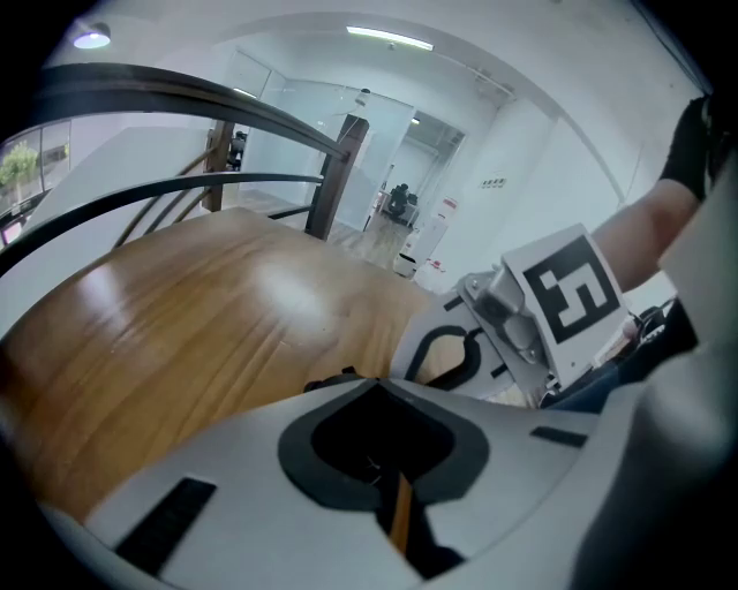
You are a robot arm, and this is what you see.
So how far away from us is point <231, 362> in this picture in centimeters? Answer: About 11.8 cm
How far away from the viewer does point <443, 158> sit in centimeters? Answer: About 377.3 cm
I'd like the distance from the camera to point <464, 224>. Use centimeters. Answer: About 175.7 cm
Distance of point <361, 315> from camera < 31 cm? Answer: Yep
